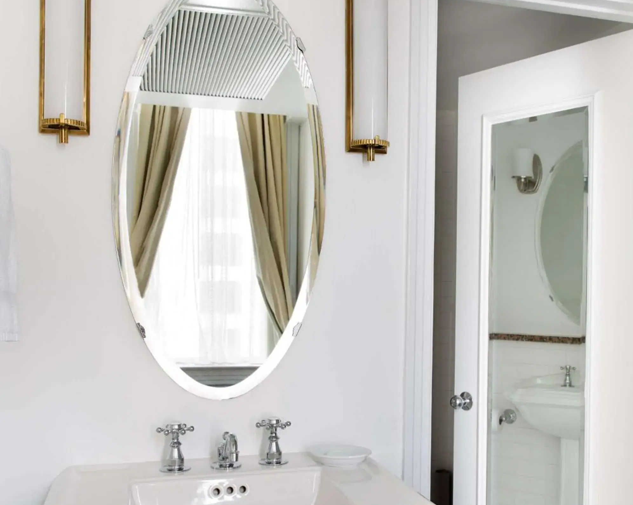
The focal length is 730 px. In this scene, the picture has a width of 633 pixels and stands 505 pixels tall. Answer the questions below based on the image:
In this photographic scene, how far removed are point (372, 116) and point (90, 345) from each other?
0.87 metres

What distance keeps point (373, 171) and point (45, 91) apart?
79 cm

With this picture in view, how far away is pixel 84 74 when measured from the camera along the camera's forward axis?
1.70 meters

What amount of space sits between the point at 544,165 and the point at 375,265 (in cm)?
82

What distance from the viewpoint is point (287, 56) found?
188 cm

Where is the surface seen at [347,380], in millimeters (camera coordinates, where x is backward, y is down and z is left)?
(-1862, 327, -80)

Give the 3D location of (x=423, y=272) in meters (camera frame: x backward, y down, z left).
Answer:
(-1.92, 0.05, -0.28)

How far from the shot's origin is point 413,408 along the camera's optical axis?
6.19ft

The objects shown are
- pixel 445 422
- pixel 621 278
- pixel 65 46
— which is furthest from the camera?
pixel 445 422

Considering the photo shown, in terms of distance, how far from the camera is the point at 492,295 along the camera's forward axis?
7.96 feet

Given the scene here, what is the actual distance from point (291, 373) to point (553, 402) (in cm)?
100

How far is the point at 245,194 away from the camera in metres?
1.84

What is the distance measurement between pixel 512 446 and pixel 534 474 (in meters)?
0.12

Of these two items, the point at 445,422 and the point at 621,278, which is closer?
the point at 621,278

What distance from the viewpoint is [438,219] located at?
12.8ft

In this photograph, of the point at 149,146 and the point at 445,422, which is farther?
the point at 445,422

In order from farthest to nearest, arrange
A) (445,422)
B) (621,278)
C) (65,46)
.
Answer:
(445,422) > (621,278) > (65,46)

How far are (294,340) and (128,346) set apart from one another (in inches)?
15.6

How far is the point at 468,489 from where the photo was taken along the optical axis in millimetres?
2430

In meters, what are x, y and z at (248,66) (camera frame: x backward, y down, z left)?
(-1.85, -0.46, 0.17)

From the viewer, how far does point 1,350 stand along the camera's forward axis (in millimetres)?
1682

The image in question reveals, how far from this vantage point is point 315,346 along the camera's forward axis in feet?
6.07
